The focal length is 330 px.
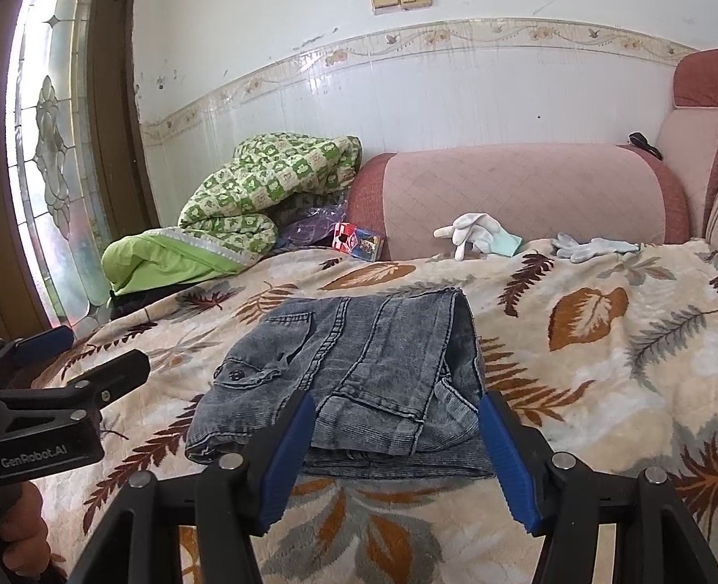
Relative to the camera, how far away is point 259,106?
0.944 meters

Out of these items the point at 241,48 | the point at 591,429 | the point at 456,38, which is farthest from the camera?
the point at 241,48

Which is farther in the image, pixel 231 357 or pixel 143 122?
pixel 143 122

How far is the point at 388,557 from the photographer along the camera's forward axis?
15.1cm

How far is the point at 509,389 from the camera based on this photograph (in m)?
0.269

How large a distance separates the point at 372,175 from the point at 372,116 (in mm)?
279

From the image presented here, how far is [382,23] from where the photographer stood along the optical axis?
2.422 feet

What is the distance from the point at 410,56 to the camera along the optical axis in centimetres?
76.3

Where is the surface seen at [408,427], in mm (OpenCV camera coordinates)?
(30, 86, 199)

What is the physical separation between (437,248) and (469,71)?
55.0 centimetres

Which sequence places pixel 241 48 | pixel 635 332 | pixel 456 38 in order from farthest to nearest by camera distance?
pixel 241 48 > pixel 456 38 > pixel 635 332

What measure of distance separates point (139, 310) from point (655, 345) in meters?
0.832

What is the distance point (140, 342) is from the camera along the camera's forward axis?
0.504 metres

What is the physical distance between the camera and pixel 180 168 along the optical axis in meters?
1.124

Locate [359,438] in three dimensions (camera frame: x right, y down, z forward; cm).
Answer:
(-0.1, 9.0, 19.2)

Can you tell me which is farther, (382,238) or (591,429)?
(382,238)

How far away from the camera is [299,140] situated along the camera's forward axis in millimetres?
853

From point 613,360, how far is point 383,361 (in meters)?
0.218

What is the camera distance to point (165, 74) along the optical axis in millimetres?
967

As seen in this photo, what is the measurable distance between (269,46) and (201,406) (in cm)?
109.3

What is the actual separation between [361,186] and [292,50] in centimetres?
59.1

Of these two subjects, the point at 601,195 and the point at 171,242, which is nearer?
the point at 601,195

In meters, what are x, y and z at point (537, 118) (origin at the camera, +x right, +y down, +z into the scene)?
(0.475, -0.490, 0.733)
